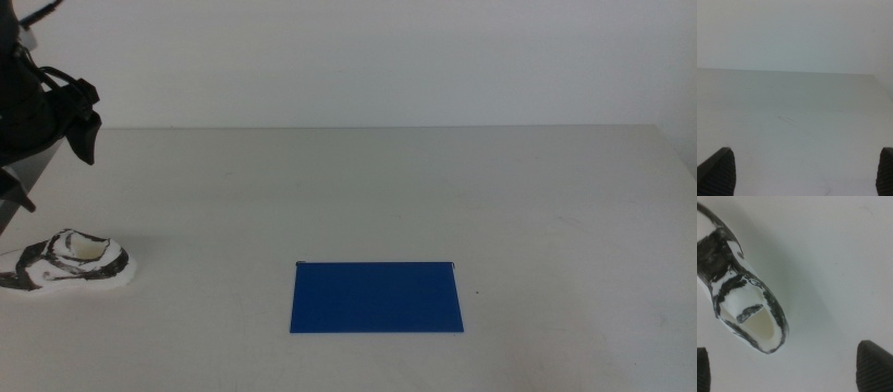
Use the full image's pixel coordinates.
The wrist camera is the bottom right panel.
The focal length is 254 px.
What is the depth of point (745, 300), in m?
0.202
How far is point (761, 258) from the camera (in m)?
0.272
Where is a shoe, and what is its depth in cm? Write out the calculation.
Pixel: (725, 280)
Edges: (703, 289), (746, 260)
Span in the image = sqrt((746 - 703)**2 + (289 - 260)**2) = 52 px
Actual span ~ 4.5 cm
Depth = focal length * actual span / span in the image = 254 * 4.5 / 52 = 22.0 cm
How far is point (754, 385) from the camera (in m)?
0.284
